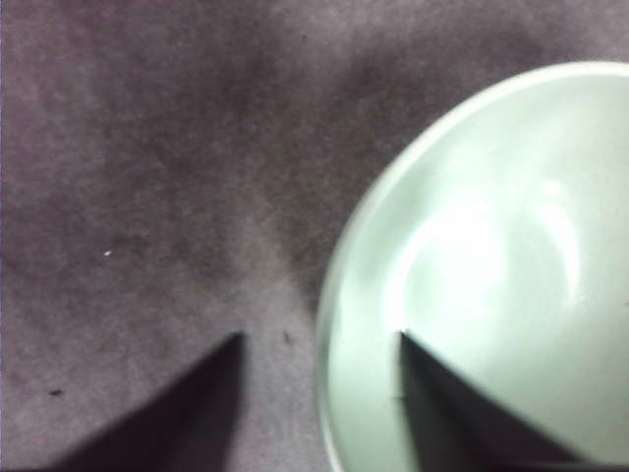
[request] Where in the image do you see a bowl, and how far from the camera (in cm)? If something is missing from the image, reply "null".
[reply] (482,285), 15 cm
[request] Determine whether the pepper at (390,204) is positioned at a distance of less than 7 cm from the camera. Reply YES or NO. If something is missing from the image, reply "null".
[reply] null
